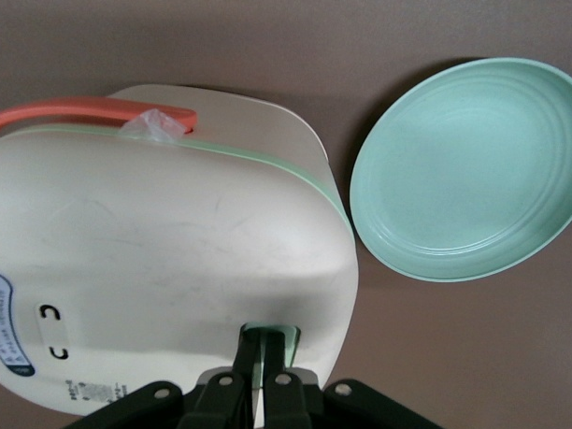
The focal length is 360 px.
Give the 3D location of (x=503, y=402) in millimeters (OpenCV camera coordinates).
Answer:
(288, 250, 468)

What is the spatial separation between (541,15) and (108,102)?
0.294 m

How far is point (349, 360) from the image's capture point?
433 mm

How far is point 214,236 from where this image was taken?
134mm

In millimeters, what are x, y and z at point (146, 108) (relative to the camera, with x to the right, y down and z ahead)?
(-59, -44, 152)

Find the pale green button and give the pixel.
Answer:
(290, 336)

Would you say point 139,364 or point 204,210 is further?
point 139,364

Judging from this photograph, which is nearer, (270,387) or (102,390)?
(270,387)

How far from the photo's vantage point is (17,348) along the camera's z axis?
161 mm

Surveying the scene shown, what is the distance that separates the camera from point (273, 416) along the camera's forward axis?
0.278 feet

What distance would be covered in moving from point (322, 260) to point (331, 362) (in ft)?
0.199

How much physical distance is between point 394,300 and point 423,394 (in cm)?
17.3

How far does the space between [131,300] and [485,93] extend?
0.281m

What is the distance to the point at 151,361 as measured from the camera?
0.163 meters

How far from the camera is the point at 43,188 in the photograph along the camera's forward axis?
130mm

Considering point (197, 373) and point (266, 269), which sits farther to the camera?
point (197, 373)

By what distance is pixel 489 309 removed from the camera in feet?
1.280

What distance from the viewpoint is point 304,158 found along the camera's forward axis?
178 mm
